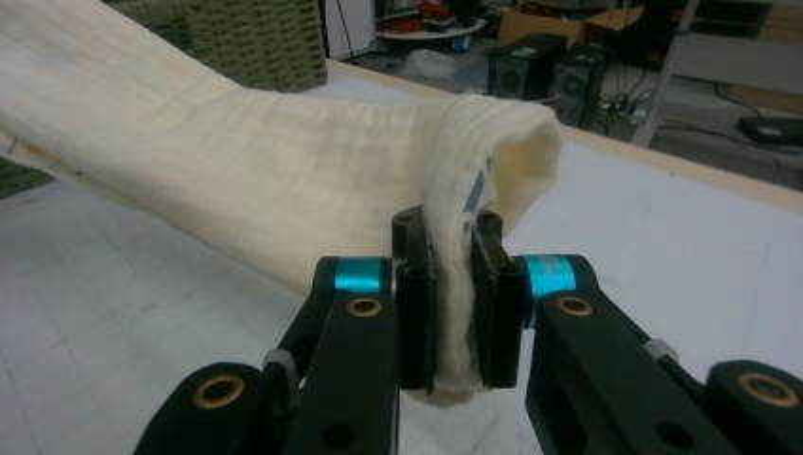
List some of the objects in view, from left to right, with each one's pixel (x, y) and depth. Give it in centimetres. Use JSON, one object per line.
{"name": "green woven basket", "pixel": [258, 44], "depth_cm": 43.6}
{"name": "black electronic device", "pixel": [440, 25], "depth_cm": 280.8}
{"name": "cardboard box", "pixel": [516, 23], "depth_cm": 246.8}
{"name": "black electronic device", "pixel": [523, 69], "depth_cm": 154.7}
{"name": "black electronic device", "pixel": [576, 86], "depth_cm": 157.2}
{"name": "black electronic device", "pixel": [785, 131], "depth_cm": 169.6}

